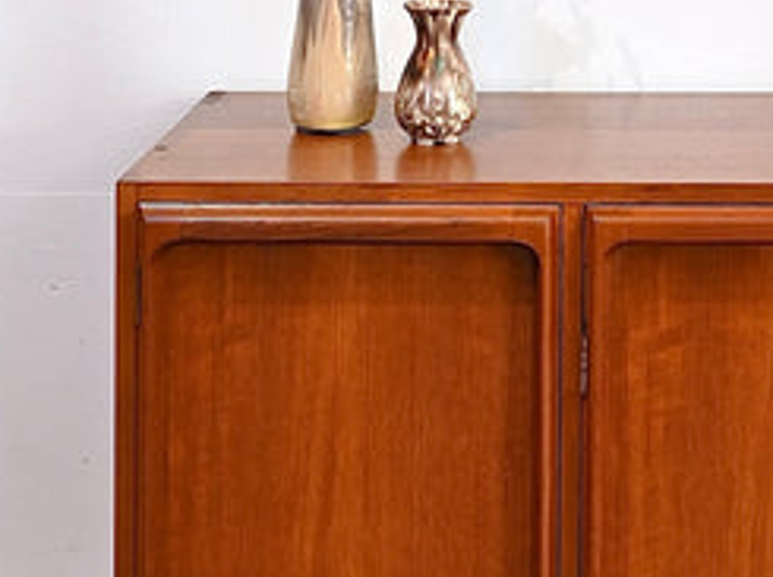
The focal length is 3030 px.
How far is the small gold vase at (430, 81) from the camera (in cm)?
285.2
